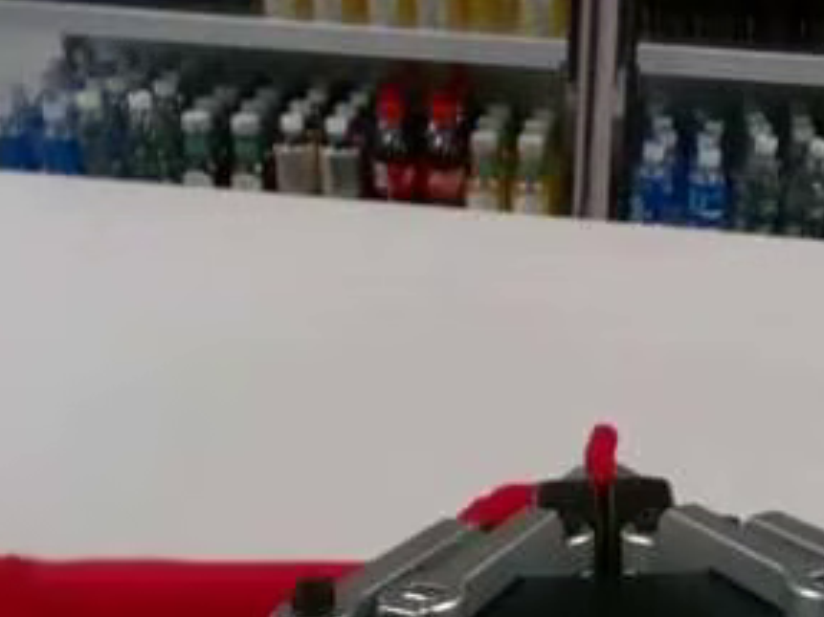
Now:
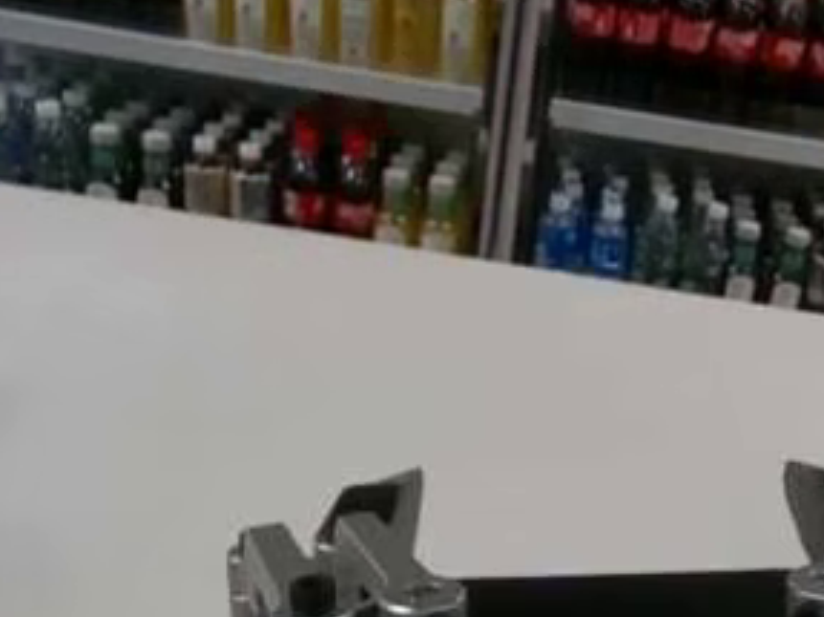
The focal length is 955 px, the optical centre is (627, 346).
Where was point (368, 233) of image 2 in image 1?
[460, 201]
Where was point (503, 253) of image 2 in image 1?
[598, 211]
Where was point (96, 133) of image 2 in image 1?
[187, 121]
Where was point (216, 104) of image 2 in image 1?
[302, 82]
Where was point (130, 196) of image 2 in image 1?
[223, 181]
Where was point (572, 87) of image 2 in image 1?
[659, 30]
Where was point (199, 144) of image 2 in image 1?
[287, 124]
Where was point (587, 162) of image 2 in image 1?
[678, 108]
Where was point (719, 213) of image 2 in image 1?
[821, 151]
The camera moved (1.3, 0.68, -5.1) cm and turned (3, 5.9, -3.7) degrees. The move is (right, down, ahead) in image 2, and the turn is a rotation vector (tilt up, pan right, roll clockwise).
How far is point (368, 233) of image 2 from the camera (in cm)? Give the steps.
Same point in image 1: (460, 201)
Lens distortion: small
With the camera's turn undone = (460, 201) rotated by (-3, -5.9, 3.7) degrees = (366, 235)
Parallax in x = 366 - 368 = -2 px, too small to triangulate
Depth by eye ~ 148.2 cm
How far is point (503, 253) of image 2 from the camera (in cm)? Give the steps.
Same point in image 1: (598, 211)
Lens distortion: small
With the camera's turn undone = (598, 211) rotated by (-3, -5.9, 3.7) degrees = (507, 256)
Parallax in x = 507 - 503 = 4 px, too small to triangulate
Depth by eye ~ 140.6 cm
